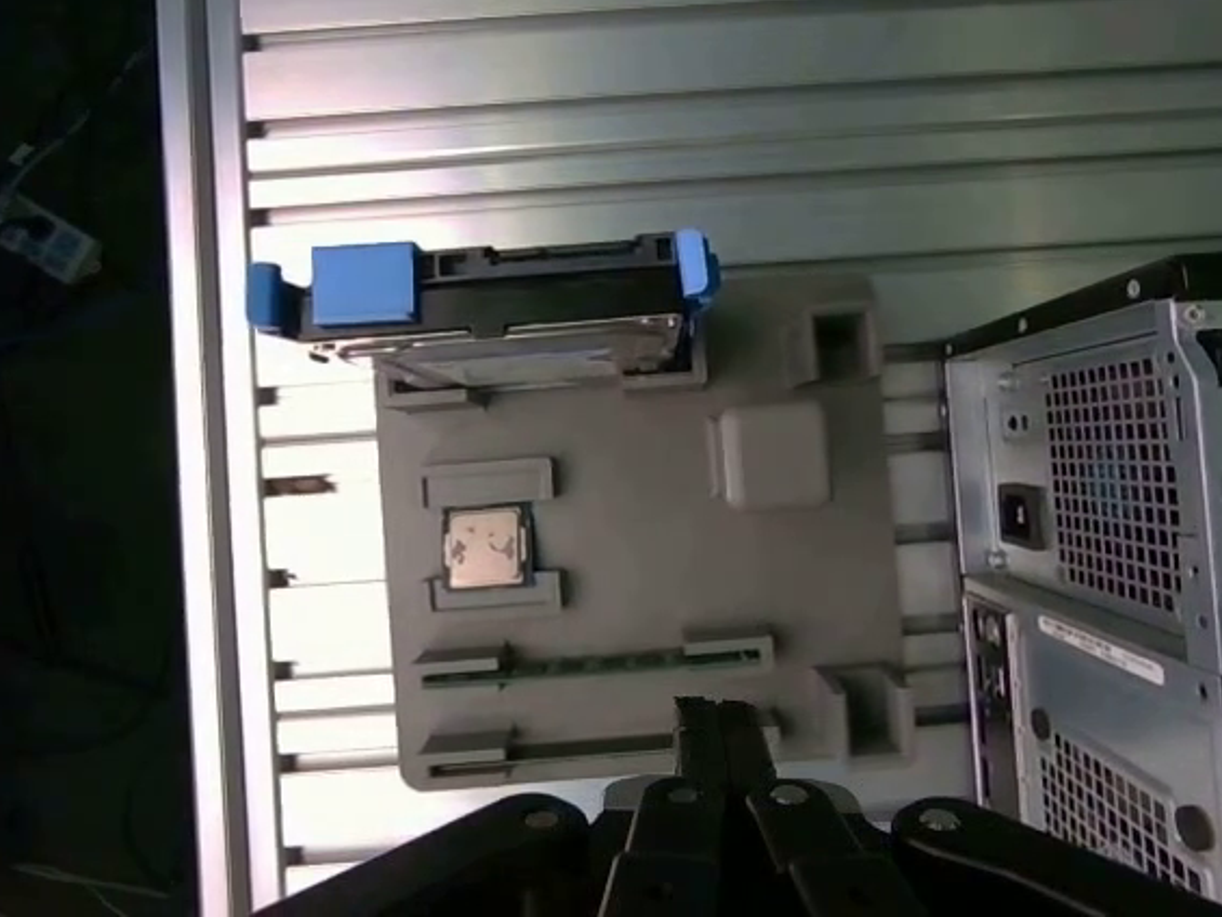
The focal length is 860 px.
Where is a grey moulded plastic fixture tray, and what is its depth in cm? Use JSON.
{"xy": [786, 595], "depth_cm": 36.7}
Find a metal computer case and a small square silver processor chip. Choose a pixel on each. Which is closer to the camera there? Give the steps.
Metal computer case: at (1132, 595), depth ≈ 26.3 cm
Small square silver processor chip: at (485, 548), depth ≈ 35.6 cm
Depths: 26.3 < 35.6
Closer to the camera: metal computer case
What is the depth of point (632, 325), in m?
0.227
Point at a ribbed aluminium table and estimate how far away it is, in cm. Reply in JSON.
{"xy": [721, 74], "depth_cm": 38.4}
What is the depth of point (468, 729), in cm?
36.2
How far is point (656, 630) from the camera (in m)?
0.365
